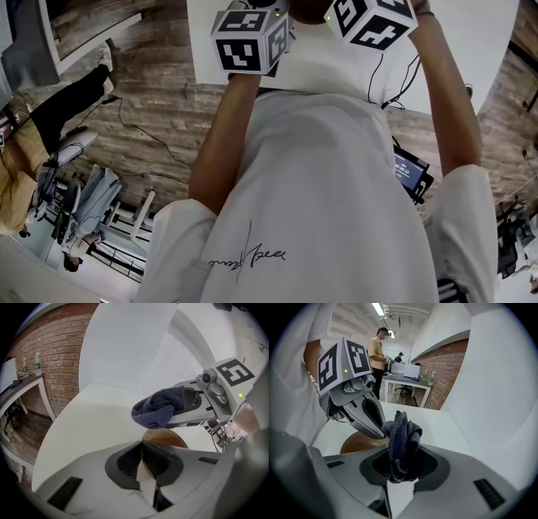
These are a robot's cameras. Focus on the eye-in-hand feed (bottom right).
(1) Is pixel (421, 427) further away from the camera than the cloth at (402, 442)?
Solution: yes
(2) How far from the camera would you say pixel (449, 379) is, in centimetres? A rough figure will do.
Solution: 58 cm.
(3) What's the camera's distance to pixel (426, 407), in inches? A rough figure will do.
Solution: Looks like 44 in.
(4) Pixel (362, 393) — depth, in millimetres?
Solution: Somewhere near 115 mm.
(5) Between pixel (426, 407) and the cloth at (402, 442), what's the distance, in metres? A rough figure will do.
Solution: About 1.11 m.
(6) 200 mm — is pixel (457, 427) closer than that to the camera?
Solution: no
